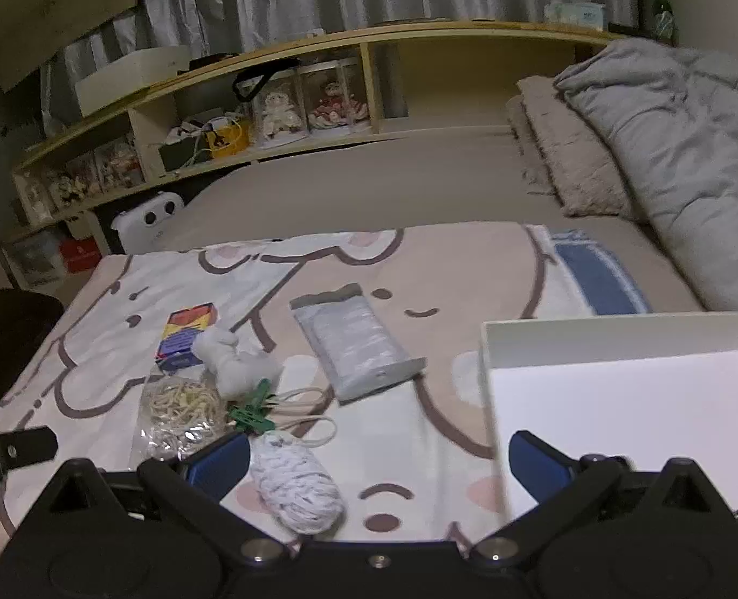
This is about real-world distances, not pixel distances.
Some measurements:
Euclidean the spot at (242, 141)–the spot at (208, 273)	28.0 inches
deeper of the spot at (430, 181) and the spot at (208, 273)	the spot at (430, 181)
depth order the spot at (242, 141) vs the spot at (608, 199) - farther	the spot at (242, 141)
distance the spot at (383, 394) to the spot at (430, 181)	20.7 inches
